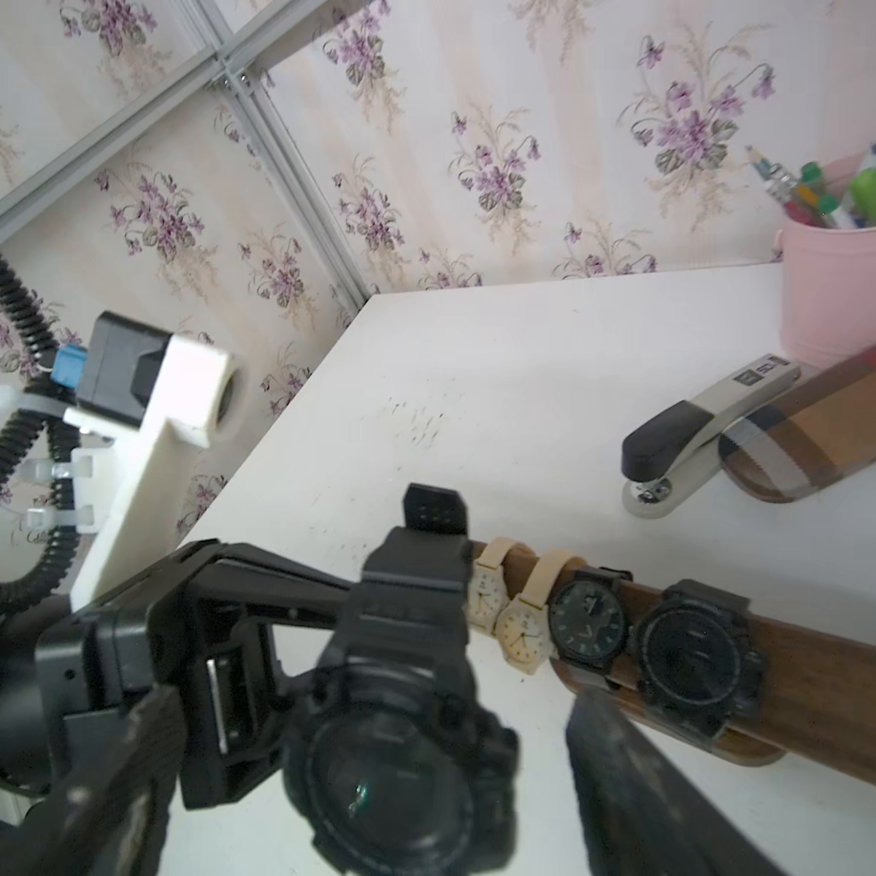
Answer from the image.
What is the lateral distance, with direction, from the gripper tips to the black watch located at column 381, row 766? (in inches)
0.1 in right

